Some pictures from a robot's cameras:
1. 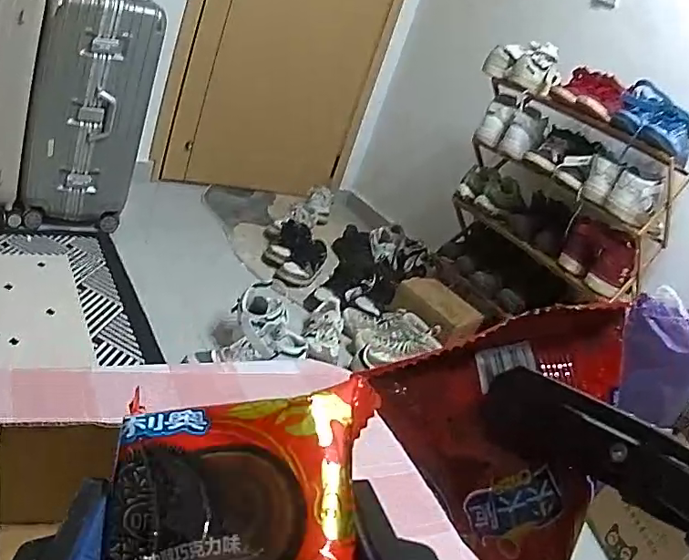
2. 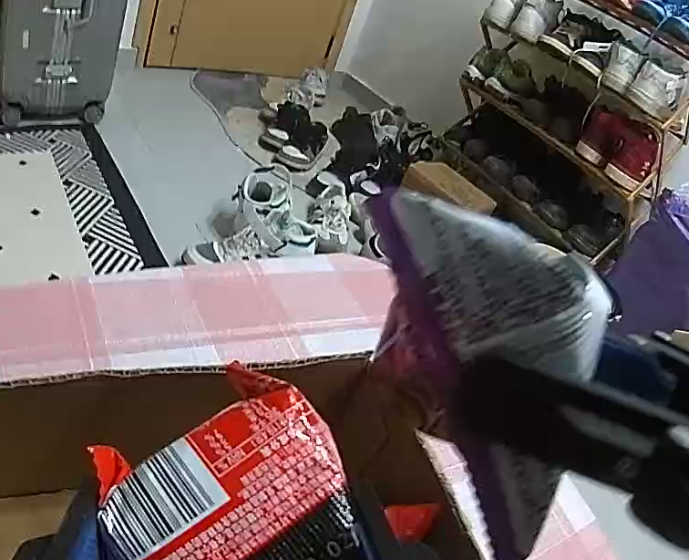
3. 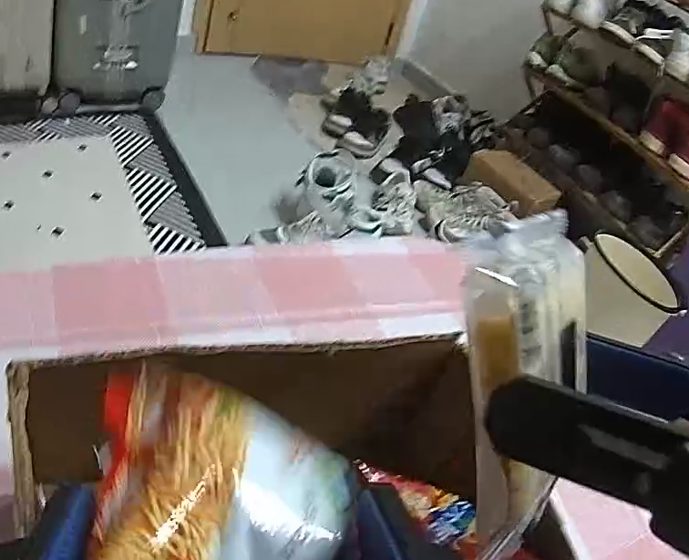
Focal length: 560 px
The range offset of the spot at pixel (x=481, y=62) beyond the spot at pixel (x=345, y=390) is 231 cm.
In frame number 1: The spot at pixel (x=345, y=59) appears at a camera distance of 299 cm.
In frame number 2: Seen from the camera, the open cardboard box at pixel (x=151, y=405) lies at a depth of 27 cm.
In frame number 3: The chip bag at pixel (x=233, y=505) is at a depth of 12 cm.
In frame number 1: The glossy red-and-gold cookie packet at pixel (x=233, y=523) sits 9 cm from the camera.
